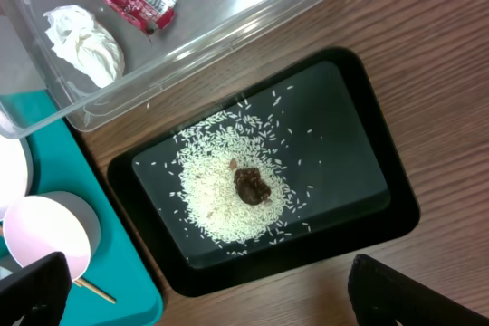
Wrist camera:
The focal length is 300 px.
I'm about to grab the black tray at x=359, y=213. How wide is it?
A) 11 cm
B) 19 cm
B
